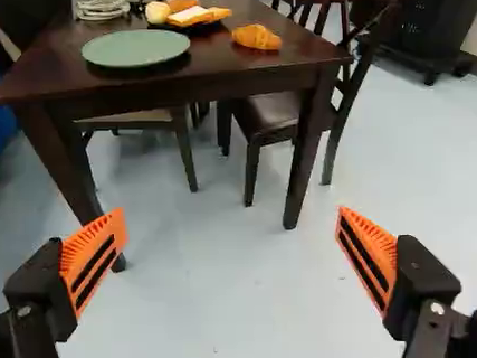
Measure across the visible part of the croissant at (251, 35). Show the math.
Physical size: about 13.2 cm
Edges: (231, 33), (281, 40)
Size in pixels = sqrt((281 - 231)^2 + (40 - 33)^2) = 50 px
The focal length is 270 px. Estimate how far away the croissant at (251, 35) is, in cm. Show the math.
Distance = focal length * physical size / size in pixels = 270 * 13.2 / 50 = 71.3 cm
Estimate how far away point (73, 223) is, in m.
1.08
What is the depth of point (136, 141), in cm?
149.9
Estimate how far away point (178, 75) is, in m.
0.56
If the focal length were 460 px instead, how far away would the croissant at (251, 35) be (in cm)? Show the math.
Distance = focal length * physical size / size in pixels = 460 * 13.2 / 50 = 121.4 cm
